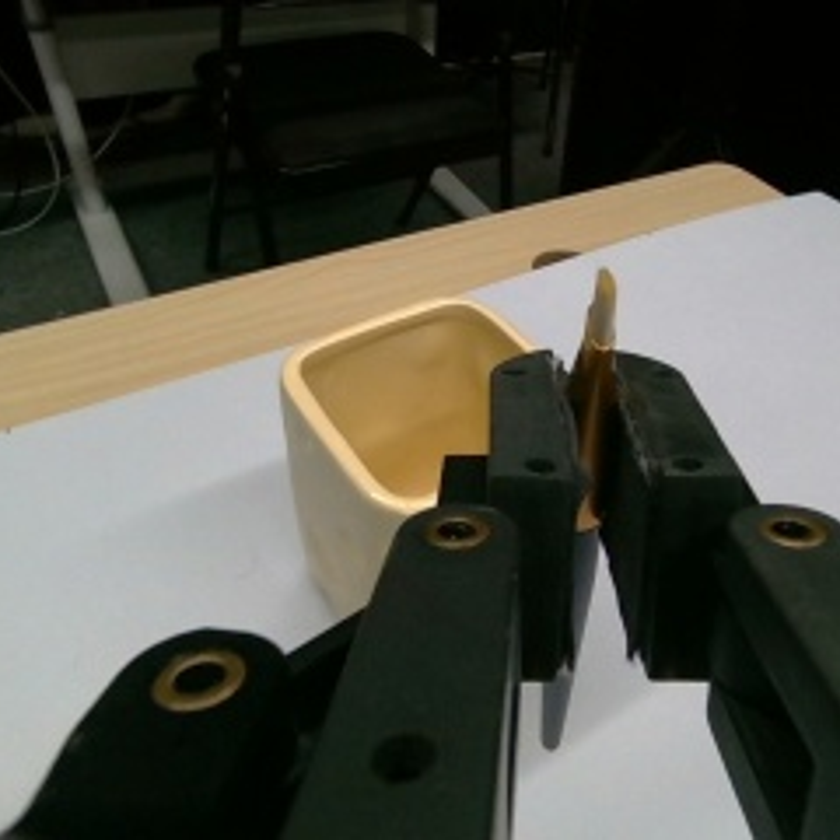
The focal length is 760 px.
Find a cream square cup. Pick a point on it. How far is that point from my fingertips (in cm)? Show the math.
Where the fingertips would meet: pixel (599, 433), depth ~ 11.2 cm
Cream square cup: pixel (386, 383), depth ~ 28.2 cm
Ahead = object depth - fingertip depth = 28.2 - 11.2 = 17.0 cm
Right of the fingertips ~ -6.4 cm
Down from the fingertips ~ -1.6 cm
Total distance = sqrt(ahead**2 + right**2 + down**2) = sqrt(17.0**2 + (-6.4)**2 + (-1.6)**2) = 18.2 cm
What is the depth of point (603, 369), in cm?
11.0
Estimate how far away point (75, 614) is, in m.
0.295
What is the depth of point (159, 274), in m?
1.477
